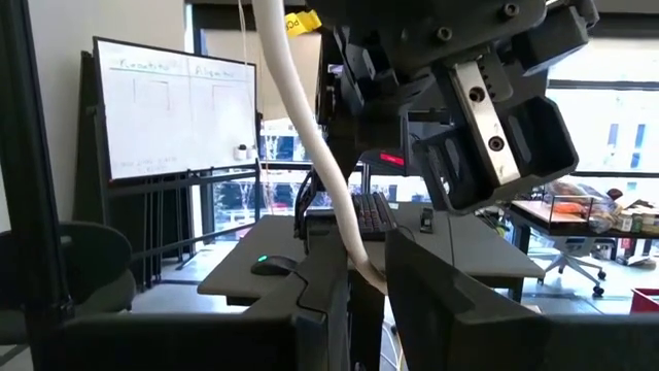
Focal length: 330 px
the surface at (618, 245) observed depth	3.24 m
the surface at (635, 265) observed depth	3.12 m
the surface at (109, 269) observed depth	1.09 m
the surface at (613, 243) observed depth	3.24 m
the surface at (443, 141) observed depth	0.14 m
